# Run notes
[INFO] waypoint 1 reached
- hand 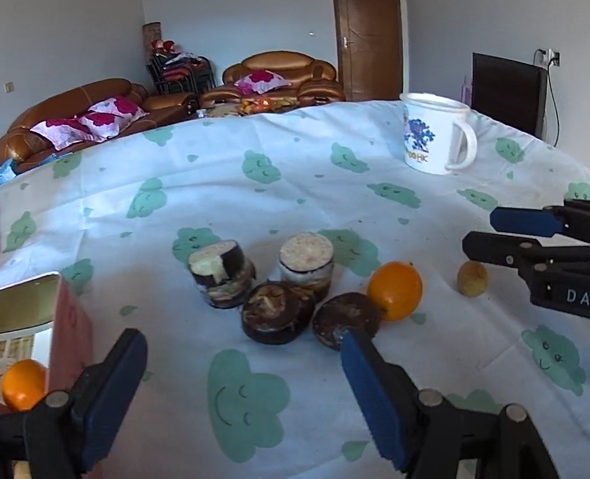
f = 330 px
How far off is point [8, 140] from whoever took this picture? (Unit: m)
1.605 meters
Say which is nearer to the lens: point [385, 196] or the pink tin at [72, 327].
the pink tin at [72, 327]
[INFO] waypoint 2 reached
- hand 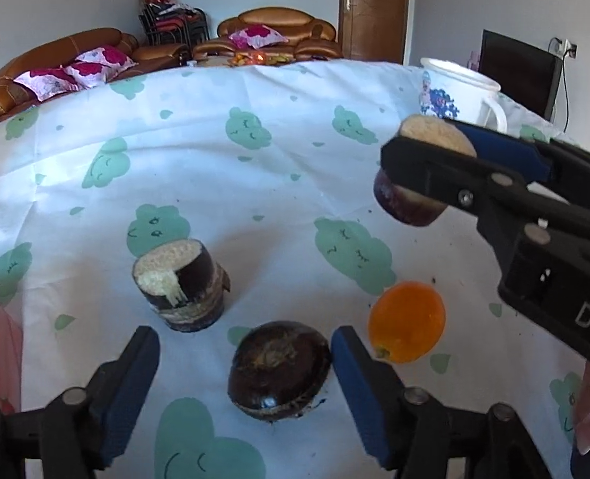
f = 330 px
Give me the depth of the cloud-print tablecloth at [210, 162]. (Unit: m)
0.270 meters
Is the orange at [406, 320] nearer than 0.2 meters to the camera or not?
yep
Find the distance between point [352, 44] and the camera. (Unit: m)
3.599 meters
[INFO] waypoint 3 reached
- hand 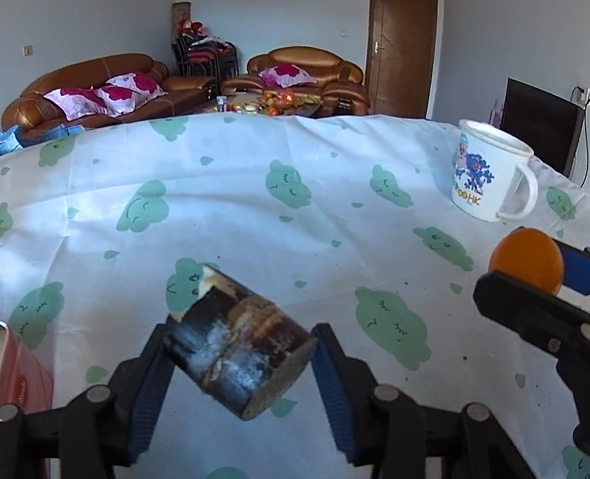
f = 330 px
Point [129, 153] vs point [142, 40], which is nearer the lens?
point [129, 153]
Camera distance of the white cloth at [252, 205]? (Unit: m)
0.296 meters
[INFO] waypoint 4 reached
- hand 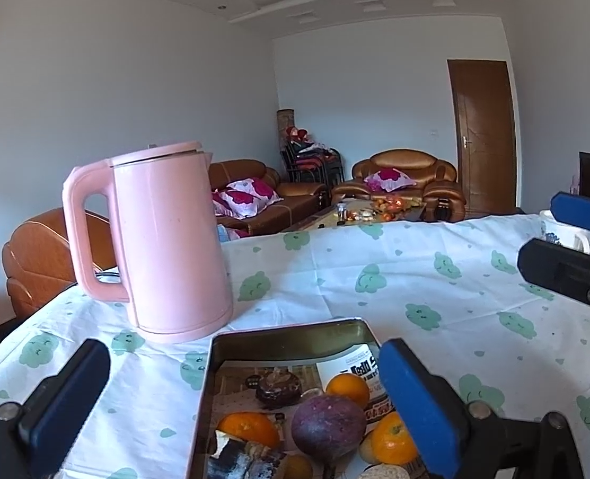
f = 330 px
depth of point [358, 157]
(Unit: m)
4.454 meters
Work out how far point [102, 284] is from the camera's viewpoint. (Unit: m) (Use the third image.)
0.199 meters
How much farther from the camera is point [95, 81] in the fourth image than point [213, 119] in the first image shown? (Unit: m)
1.696 meters
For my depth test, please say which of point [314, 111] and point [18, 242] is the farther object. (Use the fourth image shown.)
point [314, 111]
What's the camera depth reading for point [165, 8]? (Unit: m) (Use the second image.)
2.917 meters
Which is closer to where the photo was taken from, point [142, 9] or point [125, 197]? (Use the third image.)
point [125, 197]
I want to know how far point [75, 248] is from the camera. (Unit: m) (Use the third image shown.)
0.227 meters
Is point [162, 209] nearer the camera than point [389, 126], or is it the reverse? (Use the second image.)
point [162, 209]
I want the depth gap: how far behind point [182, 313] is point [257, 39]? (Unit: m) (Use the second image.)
2.687 meters
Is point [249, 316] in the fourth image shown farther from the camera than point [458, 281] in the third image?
yep
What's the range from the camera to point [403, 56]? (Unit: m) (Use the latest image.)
3.793 meters
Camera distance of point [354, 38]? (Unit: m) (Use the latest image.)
3.979 meters
